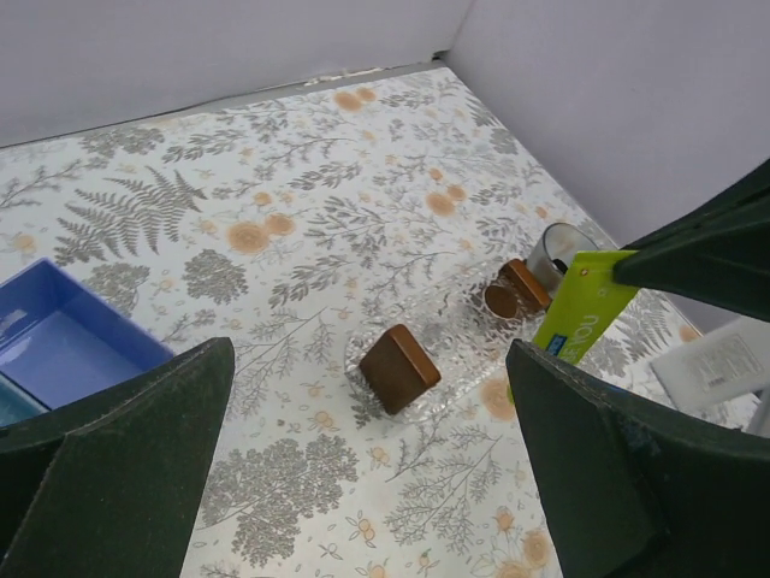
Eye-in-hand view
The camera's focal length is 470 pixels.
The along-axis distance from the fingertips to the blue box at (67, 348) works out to 12.0 cm.
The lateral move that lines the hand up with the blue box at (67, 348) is 24.3 cm left.
